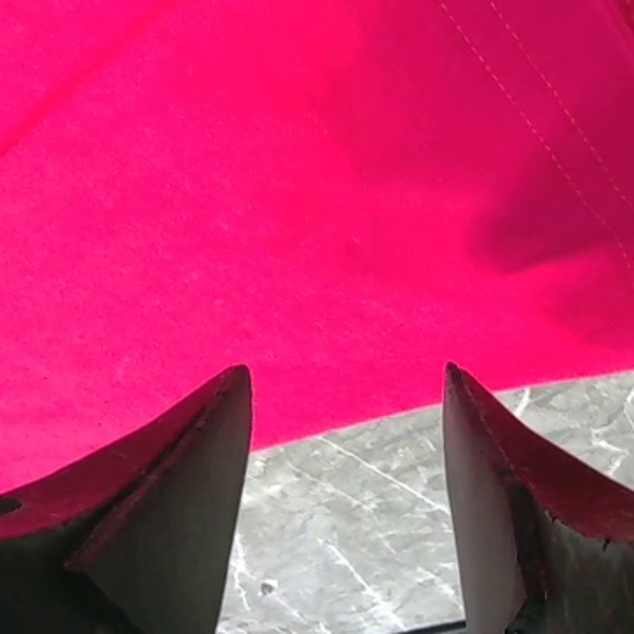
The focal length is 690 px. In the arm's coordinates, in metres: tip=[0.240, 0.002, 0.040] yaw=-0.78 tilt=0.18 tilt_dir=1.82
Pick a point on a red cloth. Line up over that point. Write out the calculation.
Red cloth: pixel (337, 135)
Spot straight below the gripper: (365, 290)
Offset right in the image ~ -0.005 m
Offset up in the image ~ 0.043 m
Image right, in the arm's axes = (cos(yaw), sin(yaw)) = (cos(-0.78), sin(-0.78)) = (0.711, -0.703)
Image up, in the arm's axes = (-sin(yaw), cos(yaw)) = (0.703, 0.711)
Move = offset right * image right + offset up * image up = -0.005 * (0.711, -0.703) + 0.043 * (0.703, 0.711) = (0.027, 0.034) m
Goal = tip + move = (0.240, 0.002) + (0.027, 0.034) = (0.267, 0.036) m
Distance to move = sqrt(0.027**2 + 0.034**2) = 0.043 m
Lined up before the move (within 0.02 m)? 0.043 >= 0.02, so no
